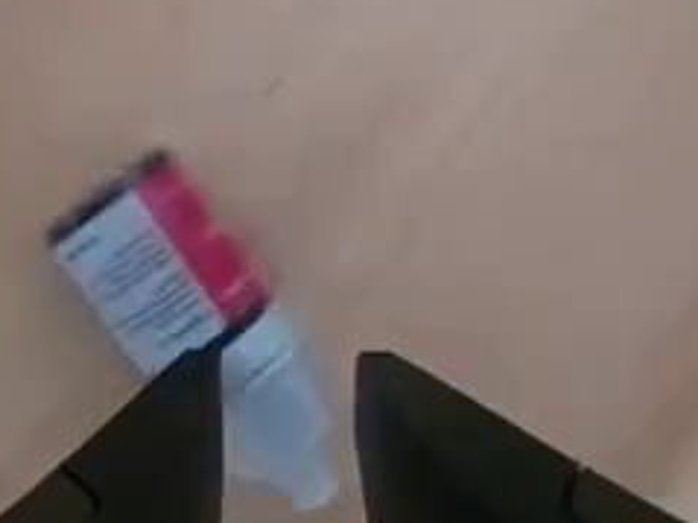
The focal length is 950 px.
Operator: Which is at a greater distance from the camera, the small red-labelled bottle at (x=185, y=311) or the point at (x=457, y=115)?
Robot: The point at (x=457, y=115).
Operator: Say how far the point at (x=389, y=442) is from the small red-labelled bottle at (x=185, y=311). I need it in centimeters.
Robot: About 3.7 cm.
Operator: How far apart are the point at (x=354, y=124) and the point at (x=65, y=419) in real space, point to point, in centimeters?
Robot: About 5.8 cm.
Operator: From the camera's point of view, which is nearer: the point at (x=670, y=392) or the point at (x=65, y=419)?
Robot: The point at (x=65, y=419).
